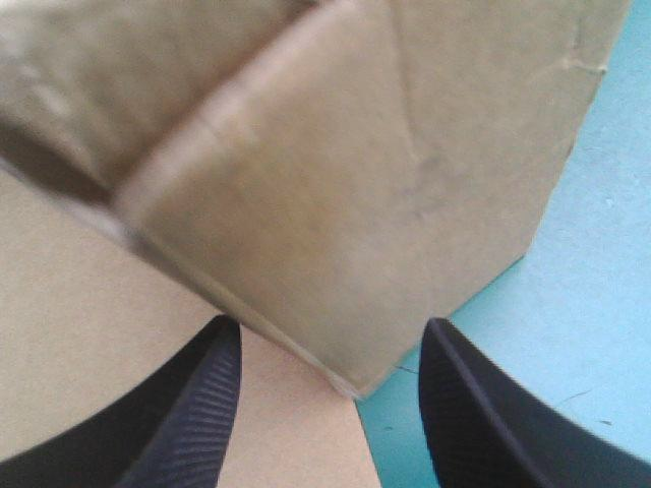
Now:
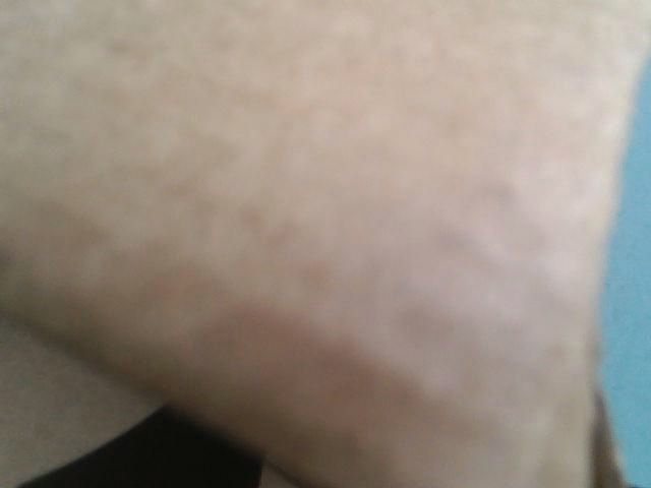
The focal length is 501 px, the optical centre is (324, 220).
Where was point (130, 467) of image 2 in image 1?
on the gripper
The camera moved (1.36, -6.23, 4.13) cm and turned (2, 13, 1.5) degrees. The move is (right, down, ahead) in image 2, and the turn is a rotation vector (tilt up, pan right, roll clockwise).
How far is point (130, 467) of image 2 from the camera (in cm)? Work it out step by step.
Match in image 1: it moves with the camera, so can't triangulate
Depth ~ 6.2 cm
